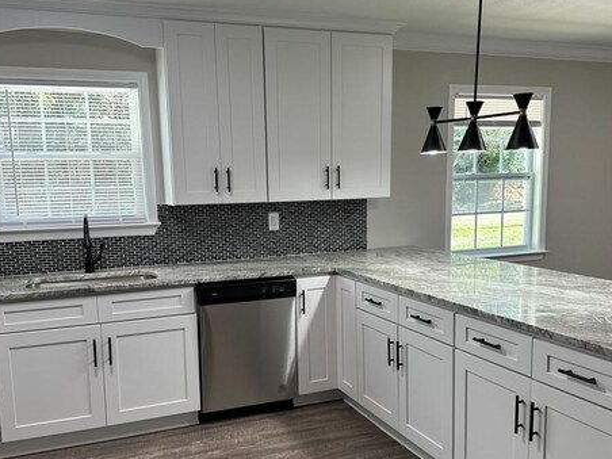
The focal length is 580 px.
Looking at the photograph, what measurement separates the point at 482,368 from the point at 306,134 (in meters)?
2.00

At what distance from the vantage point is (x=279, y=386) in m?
3.49

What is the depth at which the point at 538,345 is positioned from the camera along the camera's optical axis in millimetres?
2068

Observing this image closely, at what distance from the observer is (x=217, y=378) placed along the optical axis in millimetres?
3331

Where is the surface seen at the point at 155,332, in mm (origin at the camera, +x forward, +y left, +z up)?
(3184, 839, -572)

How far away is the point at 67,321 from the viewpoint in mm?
2987

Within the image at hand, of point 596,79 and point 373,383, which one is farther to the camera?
point 596,79

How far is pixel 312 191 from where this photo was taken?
387cm

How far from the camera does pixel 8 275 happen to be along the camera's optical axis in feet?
11.2

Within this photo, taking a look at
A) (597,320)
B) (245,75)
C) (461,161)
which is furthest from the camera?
(461,161)

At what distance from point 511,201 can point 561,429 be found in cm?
316

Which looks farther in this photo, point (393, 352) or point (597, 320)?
point (393, 352)

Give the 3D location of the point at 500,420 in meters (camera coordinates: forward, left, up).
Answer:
(2.27, -0.76, -0.75)

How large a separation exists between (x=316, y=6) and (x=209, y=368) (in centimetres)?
220

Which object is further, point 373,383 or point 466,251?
point 466,251

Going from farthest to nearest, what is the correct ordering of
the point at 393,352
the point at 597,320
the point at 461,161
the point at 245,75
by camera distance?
the point at 461,161
the point at 245,75
the point at 393,352
the point at 597,320

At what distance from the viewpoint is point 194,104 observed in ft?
11.6

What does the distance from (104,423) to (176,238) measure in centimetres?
124

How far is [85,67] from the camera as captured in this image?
3.51 m

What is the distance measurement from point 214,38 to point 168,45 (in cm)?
28

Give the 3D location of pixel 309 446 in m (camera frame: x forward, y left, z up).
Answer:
(3.07, -0.02, -1.17)

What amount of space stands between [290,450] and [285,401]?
56 cm

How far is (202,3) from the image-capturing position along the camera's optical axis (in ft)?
11.1
